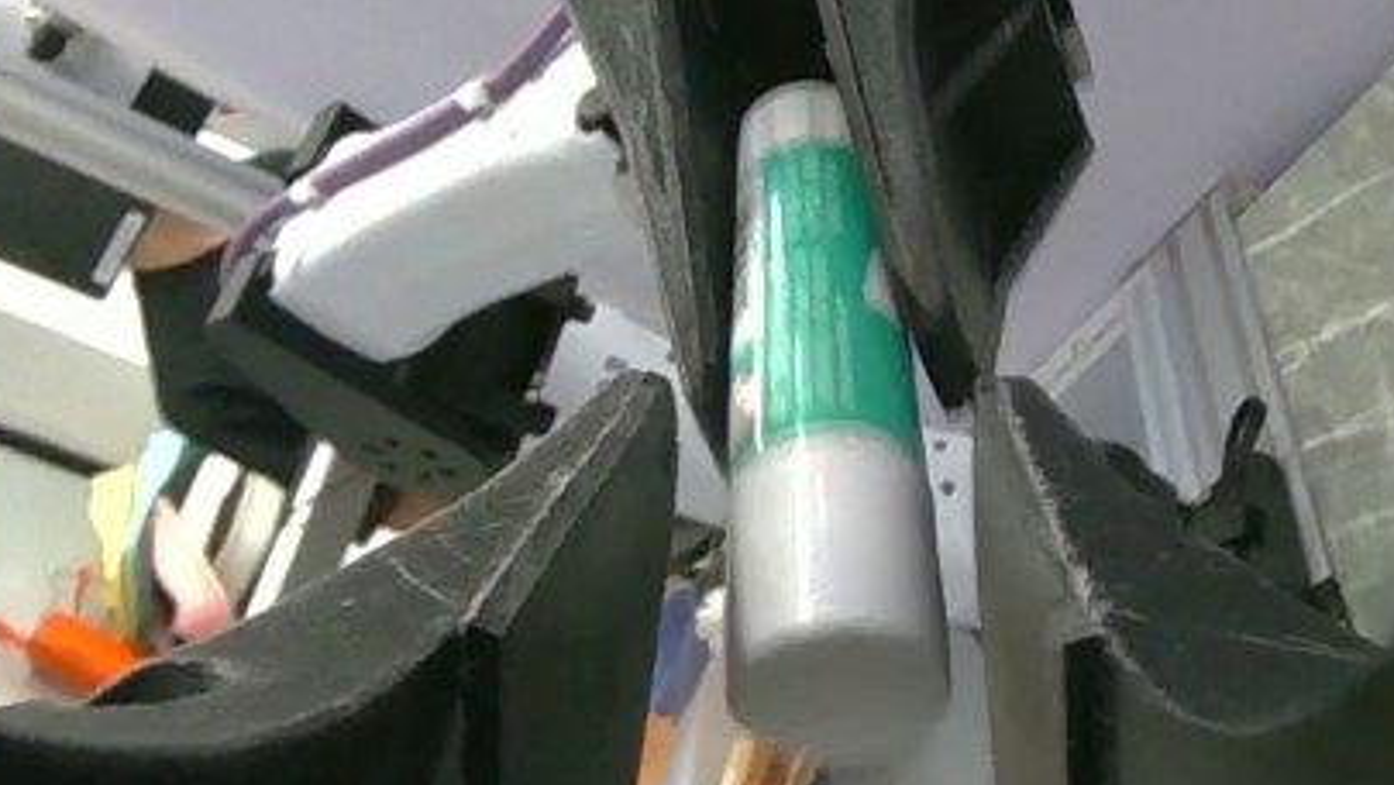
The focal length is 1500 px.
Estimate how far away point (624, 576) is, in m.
0.122
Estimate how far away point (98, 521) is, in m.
3.132
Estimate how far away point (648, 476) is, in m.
0.134
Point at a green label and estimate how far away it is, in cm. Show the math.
Pixel: (814, 328)
Opposite edges: (737, 304), (888, 296)
Span in pixels = √((888 - 737)² + (304 - 296)²) = 151 px
True span ≈ 1.6 cm
Depth = focal length × true span / span in pixels = 1500 × 1.6 / 151 = 15.9 cm
